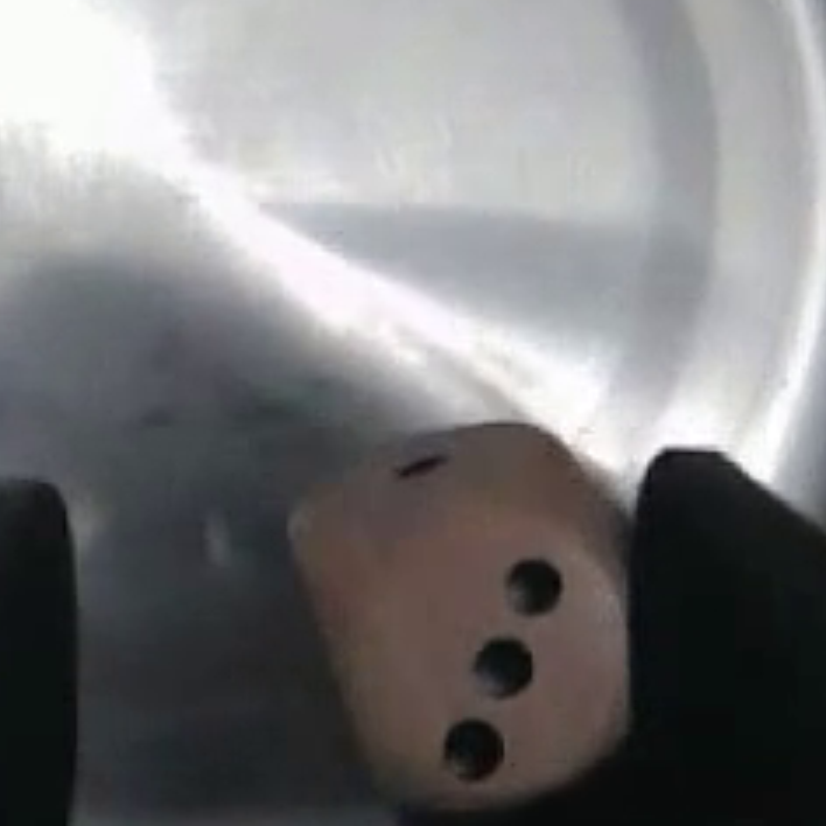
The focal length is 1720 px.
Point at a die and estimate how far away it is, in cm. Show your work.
Position in the image: (463, 554)
Opposite edges: (424, 438), (546, 792)
Span in the image = √((546 − 424)² + (792 − 438)²) = 374 px
True span ≈ 3.6 cm
Distance from the camera = focal length × true span ÷ span in the image = 1720 × 3.6 ÷ 374 = 16.6 cm
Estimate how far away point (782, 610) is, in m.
0.092
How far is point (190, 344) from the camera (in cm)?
18.9
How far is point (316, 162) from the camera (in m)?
0.189
